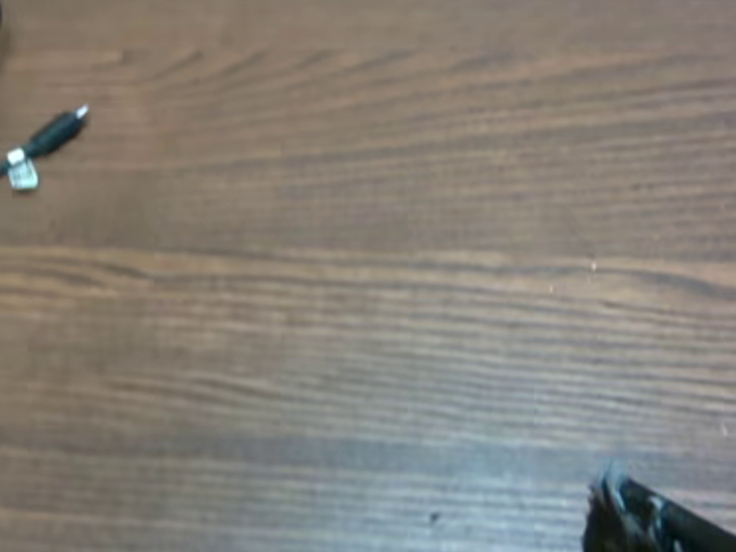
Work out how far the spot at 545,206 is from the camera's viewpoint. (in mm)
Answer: About 255 millimetres.
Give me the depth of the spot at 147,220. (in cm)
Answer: About 23.9 centimetres.
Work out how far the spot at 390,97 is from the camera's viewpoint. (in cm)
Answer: About 28.9 centimetres.
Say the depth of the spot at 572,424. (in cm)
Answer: About 20.4 centimetres.
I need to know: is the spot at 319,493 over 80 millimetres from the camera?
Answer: Yes.
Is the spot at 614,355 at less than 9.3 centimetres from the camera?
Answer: No.
